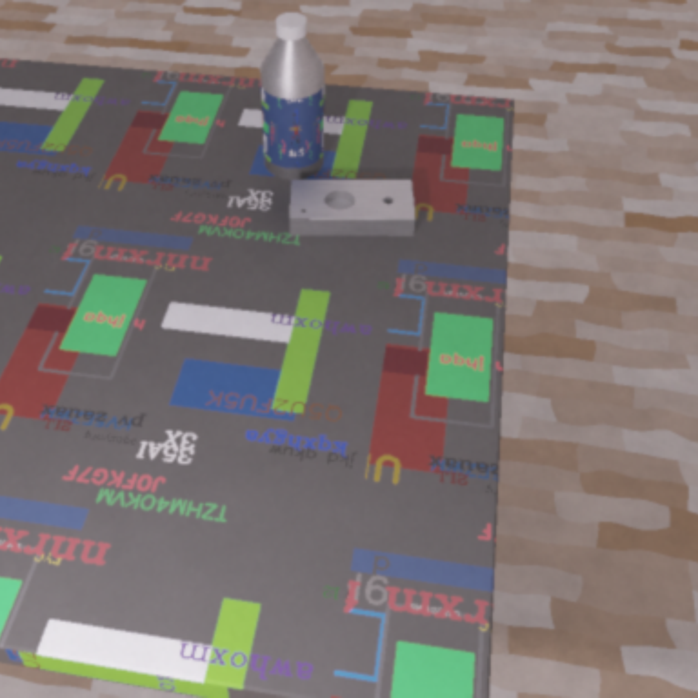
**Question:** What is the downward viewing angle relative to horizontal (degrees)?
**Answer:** 47

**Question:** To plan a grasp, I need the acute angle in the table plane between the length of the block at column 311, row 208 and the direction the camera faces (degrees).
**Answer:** 88

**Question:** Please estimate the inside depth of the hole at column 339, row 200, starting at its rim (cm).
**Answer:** 1.1

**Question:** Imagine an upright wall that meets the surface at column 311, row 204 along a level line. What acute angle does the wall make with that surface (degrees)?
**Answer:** 89

